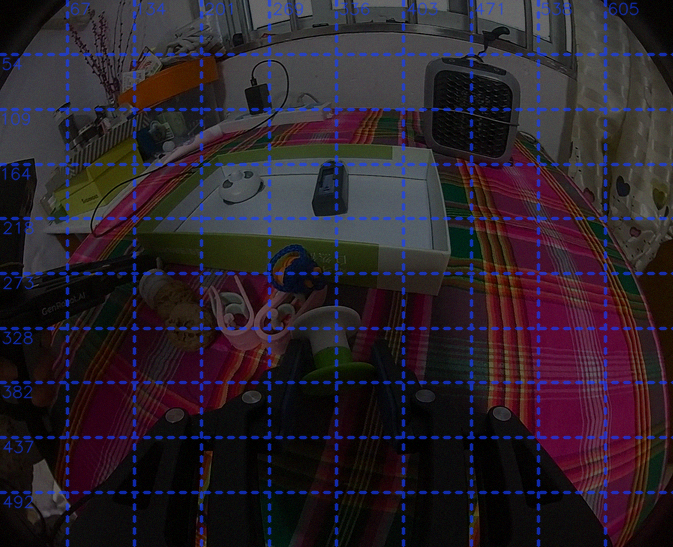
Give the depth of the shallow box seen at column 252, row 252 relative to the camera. Estimated at 0.156 metres.
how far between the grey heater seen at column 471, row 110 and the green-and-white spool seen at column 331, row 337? I get 0.288 metres.
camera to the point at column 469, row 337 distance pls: Approximately 0.129 metres.
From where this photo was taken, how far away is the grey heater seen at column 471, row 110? Somewhere near 0.215 metres.
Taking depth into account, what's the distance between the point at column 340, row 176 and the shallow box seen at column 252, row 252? ~0.107 metres
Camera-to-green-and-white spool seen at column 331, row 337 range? About 0.111 metres.
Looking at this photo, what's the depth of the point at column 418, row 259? I'd estimate 0.131 metres.
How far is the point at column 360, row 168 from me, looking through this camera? Roughly 0.242 metres.
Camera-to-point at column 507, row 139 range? Its depth is about 0.216 metres.
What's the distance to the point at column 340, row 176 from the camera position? Depth: 0.211 metres.
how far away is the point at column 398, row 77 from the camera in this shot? 0.440 metres, roughly.
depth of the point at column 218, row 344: I'd estimate 0.141 metres.
